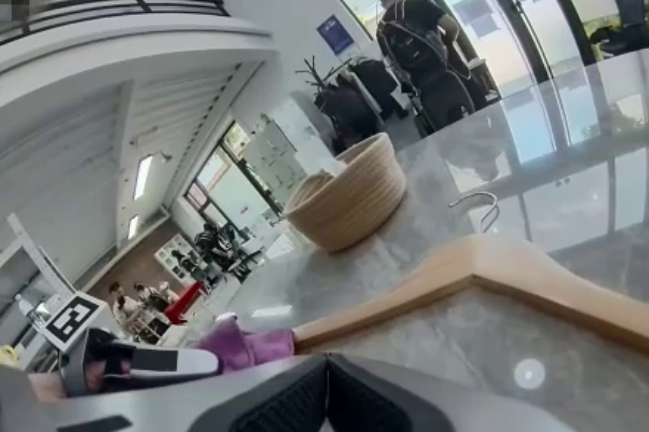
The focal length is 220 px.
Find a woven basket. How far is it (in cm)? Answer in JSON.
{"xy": [344, 208], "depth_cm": 27.7}
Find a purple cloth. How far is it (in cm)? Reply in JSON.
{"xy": [239, 350], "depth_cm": 18.3}
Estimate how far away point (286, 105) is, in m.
2.675
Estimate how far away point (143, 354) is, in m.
0.160
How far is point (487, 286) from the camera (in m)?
0.138
